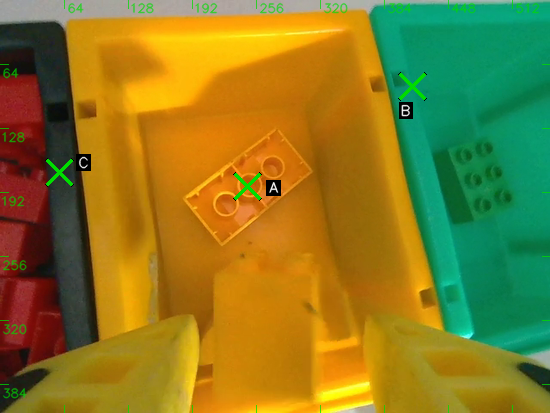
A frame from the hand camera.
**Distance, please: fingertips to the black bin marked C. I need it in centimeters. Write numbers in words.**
Nine centimetres

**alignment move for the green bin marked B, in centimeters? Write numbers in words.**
Right: six centimetres / up: six centimetres

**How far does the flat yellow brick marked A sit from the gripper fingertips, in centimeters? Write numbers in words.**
Ten centimetres

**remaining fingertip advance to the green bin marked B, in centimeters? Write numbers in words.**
Eight centimetres

